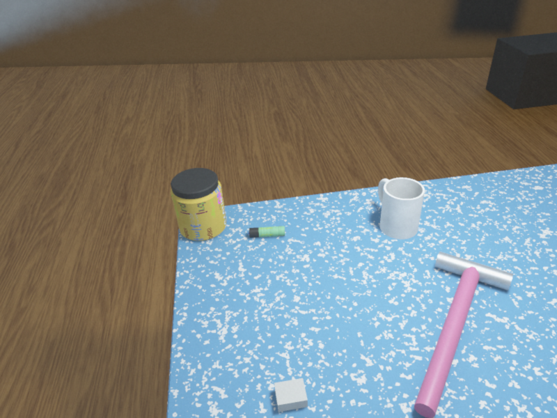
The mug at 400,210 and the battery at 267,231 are 9 inches apart.
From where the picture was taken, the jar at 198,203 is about 30 inches away.
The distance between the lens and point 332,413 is 21 inches.
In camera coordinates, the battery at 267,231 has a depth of 32 inches.
